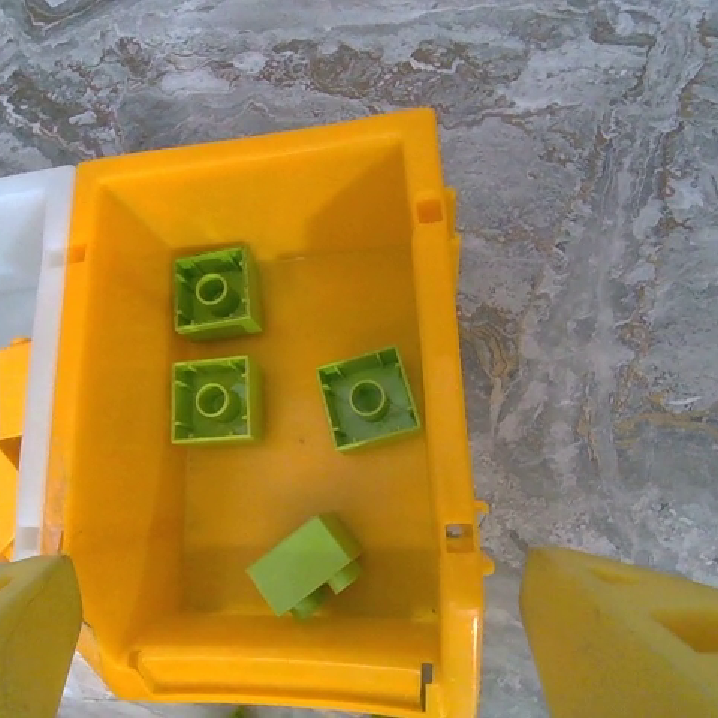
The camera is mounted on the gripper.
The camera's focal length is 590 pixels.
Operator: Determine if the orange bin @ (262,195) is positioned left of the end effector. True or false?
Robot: True
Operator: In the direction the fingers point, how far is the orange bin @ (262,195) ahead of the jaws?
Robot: Around 13.7 centimetres
